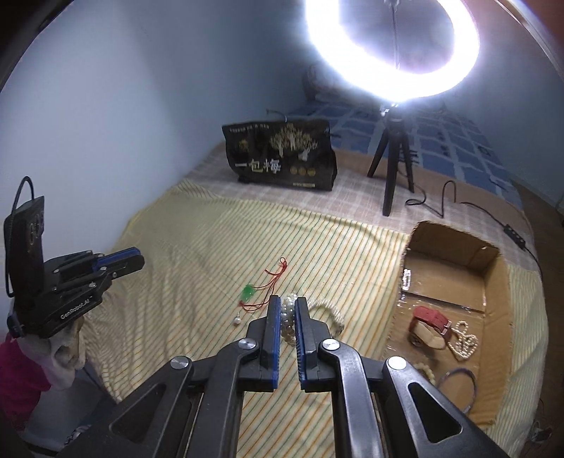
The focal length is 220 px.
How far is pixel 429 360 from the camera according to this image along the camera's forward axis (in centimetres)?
19.6

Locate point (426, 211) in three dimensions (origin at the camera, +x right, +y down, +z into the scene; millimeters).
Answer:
(284, -67, 362)

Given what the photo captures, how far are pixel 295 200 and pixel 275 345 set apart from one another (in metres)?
0.377

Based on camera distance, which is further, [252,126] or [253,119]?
[253,119]

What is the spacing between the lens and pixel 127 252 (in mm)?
192

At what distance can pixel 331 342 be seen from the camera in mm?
74

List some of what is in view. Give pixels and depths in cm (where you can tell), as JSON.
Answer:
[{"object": "red watch", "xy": [428, 322], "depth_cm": 18.4}, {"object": "box", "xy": [494, 278]}, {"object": "dark bangle", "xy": [458, 386]}, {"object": "thin pearl strand", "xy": [465, 340]}]

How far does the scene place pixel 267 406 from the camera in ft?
0.672

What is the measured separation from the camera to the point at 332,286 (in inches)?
11.71

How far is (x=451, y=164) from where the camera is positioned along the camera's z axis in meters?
0.490

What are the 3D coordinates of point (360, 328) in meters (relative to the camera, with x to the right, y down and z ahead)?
(0.098, 0.106, 0.250)

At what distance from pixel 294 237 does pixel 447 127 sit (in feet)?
3.262

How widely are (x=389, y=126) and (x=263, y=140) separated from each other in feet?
0.814

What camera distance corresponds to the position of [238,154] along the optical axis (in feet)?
1.477

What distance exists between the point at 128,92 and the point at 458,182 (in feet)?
2.810

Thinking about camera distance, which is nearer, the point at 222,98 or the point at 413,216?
the point at 413,216

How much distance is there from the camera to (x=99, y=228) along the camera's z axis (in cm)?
39.7

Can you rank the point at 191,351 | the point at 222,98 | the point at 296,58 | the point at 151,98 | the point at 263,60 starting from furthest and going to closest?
the point at 296,58
the point at 263,60
the point at 222,98
the point at 151,98
the point at 191,351
